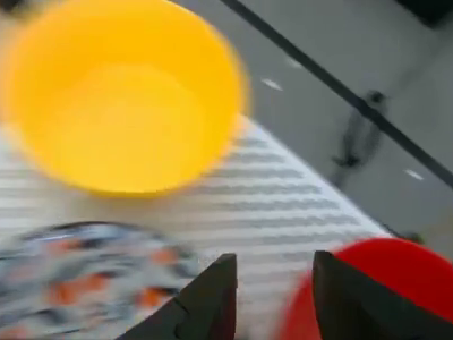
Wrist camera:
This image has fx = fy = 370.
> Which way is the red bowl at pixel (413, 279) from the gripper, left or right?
Right.
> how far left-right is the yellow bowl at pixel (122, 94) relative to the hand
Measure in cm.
Left 8.1 cm.
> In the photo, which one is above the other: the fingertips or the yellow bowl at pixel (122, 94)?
The yellow bowl at pixel (122, 94).
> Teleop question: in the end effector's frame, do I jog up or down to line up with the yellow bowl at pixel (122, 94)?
Up.
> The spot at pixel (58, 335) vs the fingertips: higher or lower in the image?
Lower.
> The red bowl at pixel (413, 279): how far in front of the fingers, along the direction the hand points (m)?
0.072 m.
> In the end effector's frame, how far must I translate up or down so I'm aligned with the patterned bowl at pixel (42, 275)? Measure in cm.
Down 3.2 cm.
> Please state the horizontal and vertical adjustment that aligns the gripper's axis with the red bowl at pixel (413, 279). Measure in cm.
Right 8.4 cm / down 5.0 cm.
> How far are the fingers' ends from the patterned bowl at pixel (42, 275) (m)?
0.112 m.
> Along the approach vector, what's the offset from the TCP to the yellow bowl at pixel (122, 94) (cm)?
13.9 cm.
